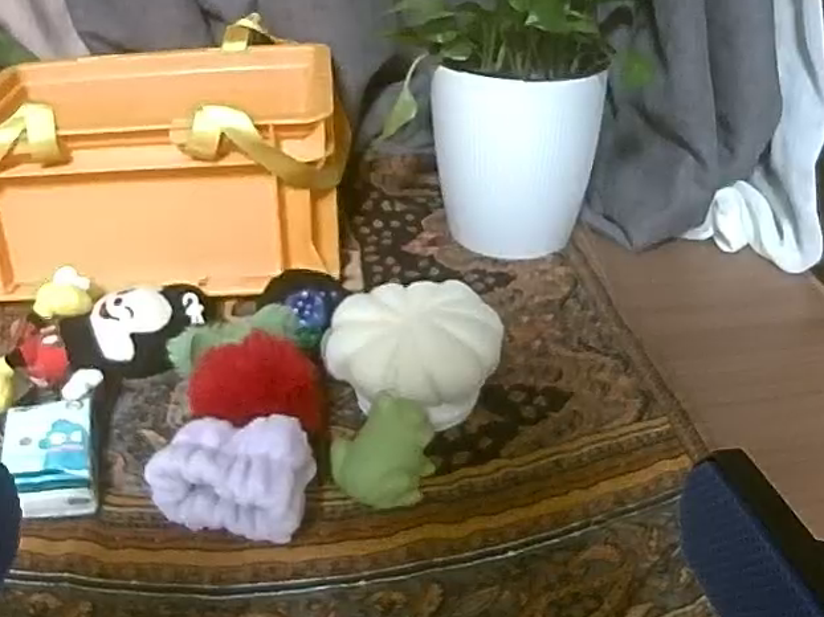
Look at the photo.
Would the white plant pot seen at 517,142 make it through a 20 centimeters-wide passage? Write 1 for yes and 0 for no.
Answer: 1
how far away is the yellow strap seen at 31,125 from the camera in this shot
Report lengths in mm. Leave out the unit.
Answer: 524
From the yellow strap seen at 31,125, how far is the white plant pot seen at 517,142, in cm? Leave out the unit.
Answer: 34.6
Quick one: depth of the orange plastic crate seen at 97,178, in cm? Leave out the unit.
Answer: 55.6
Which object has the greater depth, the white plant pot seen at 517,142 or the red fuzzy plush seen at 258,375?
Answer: white plant pot
